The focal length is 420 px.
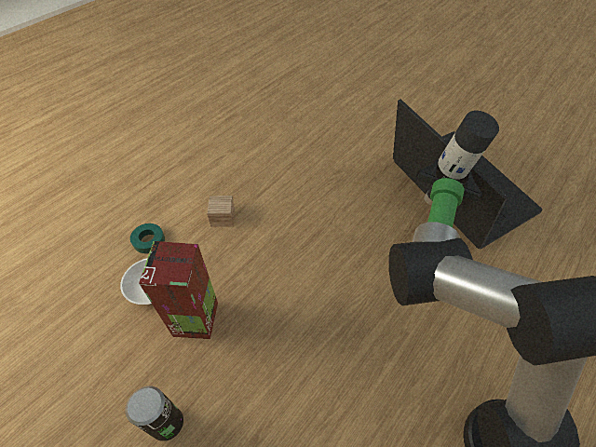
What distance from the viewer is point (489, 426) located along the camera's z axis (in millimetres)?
618

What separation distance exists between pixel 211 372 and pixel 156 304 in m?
0.171

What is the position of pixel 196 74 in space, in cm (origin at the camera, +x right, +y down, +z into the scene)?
(-29.8, -44.4, 128.5)

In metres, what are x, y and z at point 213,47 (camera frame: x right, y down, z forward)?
(-0.266, -0.565, 1.374)

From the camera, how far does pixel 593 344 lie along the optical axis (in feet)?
1.503

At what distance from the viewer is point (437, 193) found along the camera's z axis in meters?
0.726

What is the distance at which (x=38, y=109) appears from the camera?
1182mm

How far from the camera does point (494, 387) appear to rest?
2.451 feet

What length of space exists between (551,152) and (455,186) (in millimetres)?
606

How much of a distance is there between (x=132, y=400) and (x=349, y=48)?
1204 mm

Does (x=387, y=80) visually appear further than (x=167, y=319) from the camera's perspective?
Yes

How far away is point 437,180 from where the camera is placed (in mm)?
734

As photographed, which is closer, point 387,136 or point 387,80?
point 387,136

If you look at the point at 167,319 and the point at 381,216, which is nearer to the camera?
the point at 167,319

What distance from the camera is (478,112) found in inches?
26.80

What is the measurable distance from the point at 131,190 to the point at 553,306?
0.897 meters

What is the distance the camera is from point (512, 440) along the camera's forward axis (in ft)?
1.848

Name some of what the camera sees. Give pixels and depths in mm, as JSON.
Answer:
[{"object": "bottle", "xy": [466, 147], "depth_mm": 684}, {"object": "can", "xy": [154, 413], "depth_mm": 606}, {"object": "box", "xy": [180, 289], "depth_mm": 643}, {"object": "laptop", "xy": [470, 214], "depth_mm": 878}]
